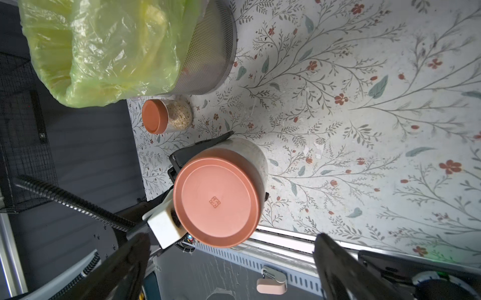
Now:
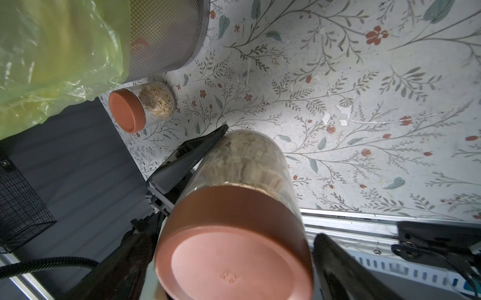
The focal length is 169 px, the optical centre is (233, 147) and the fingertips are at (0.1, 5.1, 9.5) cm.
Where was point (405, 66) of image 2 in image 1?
[359, 122]
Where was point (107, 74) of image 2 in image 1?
[163, 83]
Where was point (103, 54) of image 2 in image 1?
[168, 71]
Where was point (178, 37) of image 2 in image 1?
[208, 73]
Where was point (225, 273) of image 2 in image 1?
[212, 199]
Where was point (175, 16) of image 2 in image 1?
[210, 60]
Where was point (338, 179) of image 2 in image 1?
[312, 204]
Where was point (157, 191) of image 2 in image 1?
[176, 163]
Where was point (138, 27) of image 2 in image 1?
[187, 61]
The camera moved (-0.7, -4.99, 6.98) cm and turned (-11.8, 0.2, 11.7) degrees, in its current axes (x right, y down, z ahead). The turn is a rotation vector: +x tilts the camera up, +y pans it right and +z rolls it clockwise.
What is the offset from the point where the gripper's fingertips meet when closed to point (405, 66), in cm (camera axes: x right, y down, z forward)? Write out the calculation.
In image 1: (359, 122)
Lens distortion: small
With the camera's turn undone = (359, 122) rotated by (11.8, -0.2, -11.7) degrees = (355, 58)
Shift in x = 355 − 405 = -50 px
Pixels from centre = 355 − 233 = 122 px
Depth = (focal length × move right − pixels from centre × move ahead) / shift = (169 × (-0.7) − 122 × 6.98) / (-50) = (-118.3 − 851.56) / (-50) = -969.86 / (-50) = 19.4 cm
Right of the camera ≈ 20.0 cm
Down from the camera ≈ -8.7 cm
Offset = (right, down, depth) − fingertips = (20.0, -8.7, 19.4) − (0.1, 5.1, 9.5) = (19.9, -13.8, 9.9) cm
Would the fingertips close on that exact spot? no
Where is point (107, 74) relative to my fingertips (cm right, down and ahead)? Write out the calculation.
In image 1: (163, 83)
Lens distortion: small, but non-square pixels can throw off triangulation
Estimated depth ≈ 15.4 cm
Right of the camera ≈ -11.5 cm
Down from the camera ≈ -6.2 cm
Offset = (right, down, depth) − fingertips = (-11.5, -6.2, 15.4) − (0.1, 5.1, 9.5) = (-11.6, -11.3, 5.9) cm
Would the fingertips close on that exact spot? no
